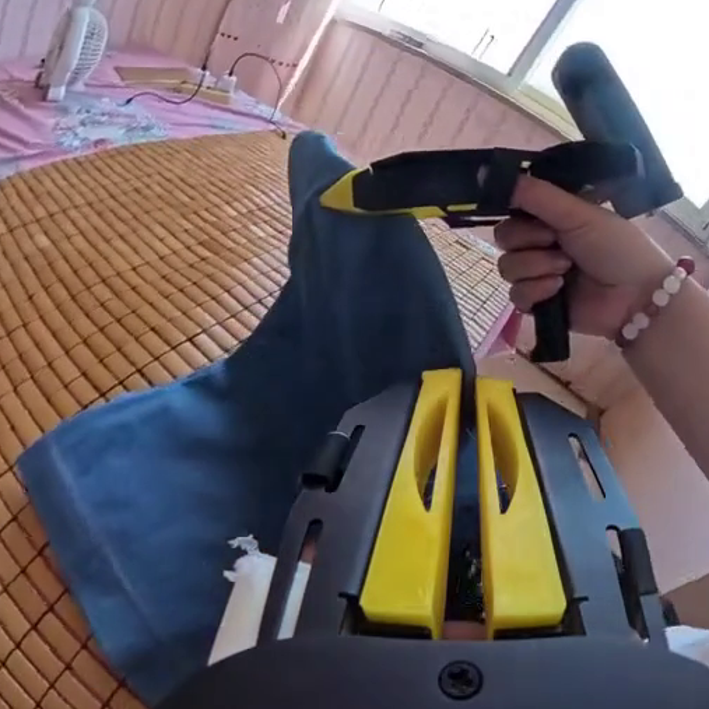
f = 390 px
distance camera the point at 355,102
Estimated at 1.665 m.

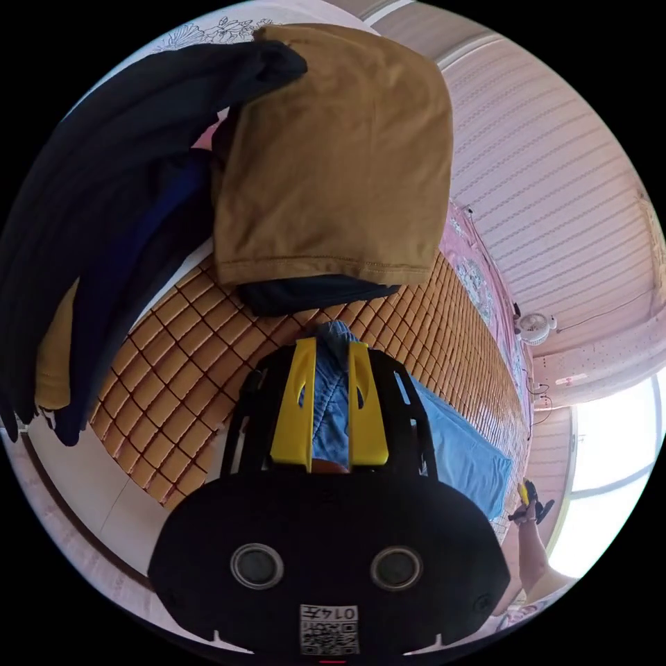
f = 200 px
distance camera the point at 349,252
Estimated at 0.175 m.

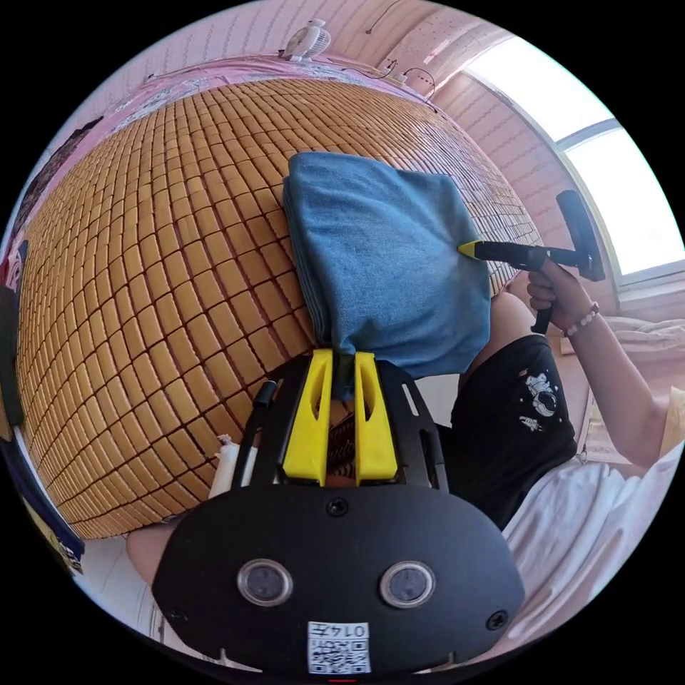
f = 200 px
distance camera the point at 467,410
Estimated at 0.301 m.

